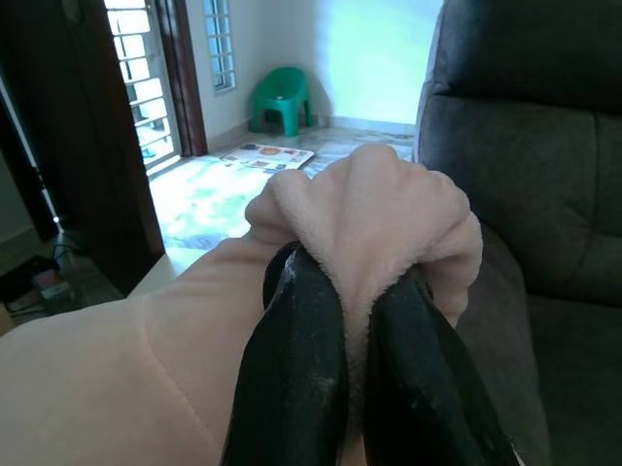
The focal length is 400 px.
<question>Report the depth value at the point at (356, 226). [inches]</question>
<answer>3 in</answer>
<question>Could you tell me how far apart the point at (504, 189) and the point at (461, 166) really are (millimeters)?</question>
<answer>83 mm</answer>
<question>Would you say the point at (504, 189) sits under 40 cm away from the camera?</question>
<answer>no</answer>
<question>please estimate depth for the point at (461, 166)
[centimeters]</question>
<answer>70 cm</answer>
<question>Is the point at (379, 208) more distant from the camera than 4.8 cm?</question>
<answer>yes</answer>
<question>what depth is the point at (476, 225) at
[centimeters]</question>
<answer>10 cm</answer>
